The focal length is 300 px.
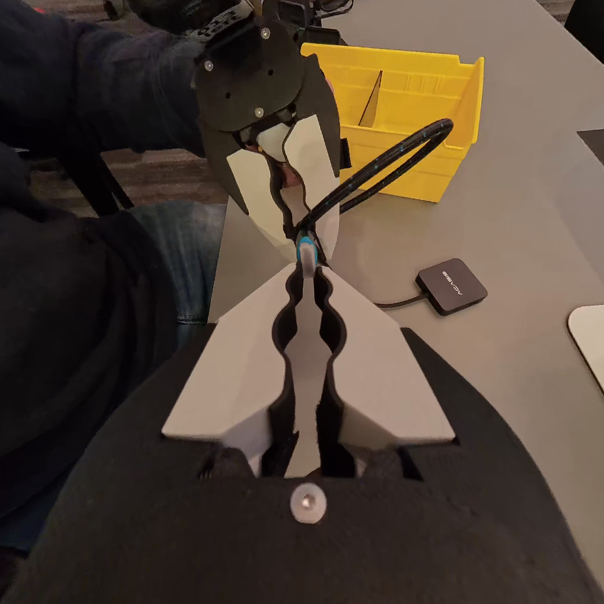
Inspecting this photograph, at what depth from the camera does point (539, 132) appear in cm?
49.4

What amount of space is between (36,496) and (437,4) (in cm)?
127.6

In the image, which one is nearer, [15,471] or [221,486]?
[221,486]

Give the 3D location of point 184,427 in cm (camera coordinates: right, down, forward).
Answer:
(-2.5, 2.7, 6.6)

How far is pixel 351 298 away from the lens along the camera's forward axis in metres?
0.109

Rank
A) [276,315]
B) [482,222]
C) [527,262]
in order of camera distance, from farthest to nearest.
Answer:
1. [482,222]
2. [527,262]
3. [276,315]

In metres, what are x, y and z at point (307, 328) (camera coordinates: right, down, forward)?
(0.007, 0.030, 0.345)

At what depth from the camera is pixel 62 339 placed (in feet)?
0.881

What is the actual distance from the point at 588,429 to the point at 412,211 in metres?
0.310

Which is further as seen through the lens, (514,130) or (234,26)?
(514,130)

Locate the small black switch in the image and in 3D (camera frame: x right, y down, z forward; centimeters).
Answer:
[452,286], at (17.6, -1.9, 34.5)

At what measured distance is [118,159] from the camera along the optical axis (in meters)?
1.670

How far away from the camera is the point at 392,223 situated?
417 mm

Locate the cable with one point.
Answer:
(394, 158)

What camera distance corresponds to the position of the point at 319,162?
0.637 feet

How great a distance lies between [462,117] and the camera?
423 mm

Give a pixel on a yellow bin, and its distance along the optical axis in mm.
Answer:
(406,115), 509 mm

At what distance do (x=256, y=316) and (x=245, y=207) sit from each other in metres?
0.134

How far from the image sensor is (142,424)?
66 millimetres

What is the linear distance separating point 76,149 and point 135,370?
0.291 meters
